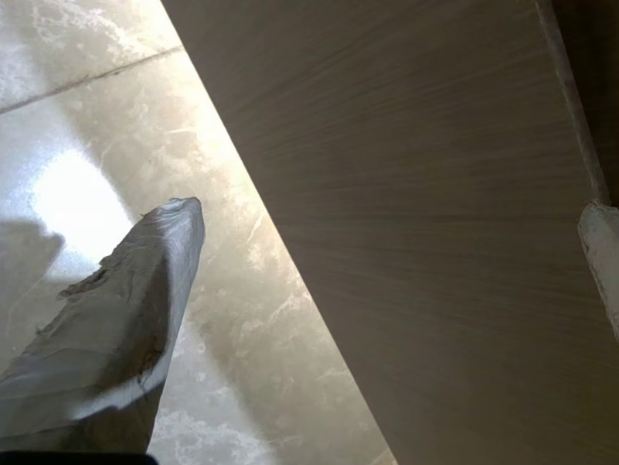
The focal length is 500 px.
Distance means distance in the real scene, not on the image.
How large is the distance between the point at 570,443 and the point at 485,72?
0.147 metres

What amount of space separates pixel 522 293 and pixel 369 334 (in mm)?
160

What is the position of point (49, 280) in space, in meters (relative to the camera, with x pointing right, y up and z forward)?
(-0.244, -0.046, 0.492)

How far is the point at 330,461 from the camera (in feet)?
2.057

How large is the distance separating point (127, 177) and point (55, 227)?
81mm

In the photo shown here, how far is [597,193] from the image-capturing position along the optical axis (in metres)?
0.137

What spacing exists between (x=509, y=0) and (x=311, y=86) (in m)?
0.112

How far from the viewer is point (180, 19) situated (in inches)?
12.67

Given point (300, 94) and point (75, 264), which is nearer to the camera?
point (300, 94)

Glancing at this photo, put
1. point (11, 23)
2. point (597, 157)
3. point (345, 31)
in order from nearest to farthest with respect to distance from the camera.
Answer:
point (597, 157) → point (345, 31) → point (11, 23)

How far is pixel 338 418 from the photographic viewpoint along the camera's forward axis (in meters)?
0.631

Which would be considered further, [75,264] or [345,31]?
[75,264]

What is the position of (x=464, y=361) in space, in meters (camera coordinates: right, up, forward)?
(0.075, -0.062, 0.232)

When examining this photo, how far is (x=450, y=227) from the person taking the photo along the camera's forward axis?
0.649ft

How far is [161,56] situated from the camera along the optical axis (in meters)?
0.528

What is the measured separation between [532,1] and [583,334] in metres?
0.105

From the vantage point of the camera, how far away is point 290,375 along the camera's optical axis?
1.966ft

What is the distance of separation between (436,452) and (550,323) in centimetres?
19.4

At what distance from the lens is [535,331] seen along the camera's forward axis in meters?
0.178

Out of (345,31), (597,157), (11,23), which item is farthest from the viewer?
(11,23)

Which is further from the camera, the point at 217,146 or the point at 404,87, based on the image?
the point at 217,146

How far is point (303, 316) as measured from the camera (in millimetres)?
603

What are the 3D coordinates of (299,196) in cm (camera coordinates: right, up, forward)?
(-0.5, 2.2, 30.7)
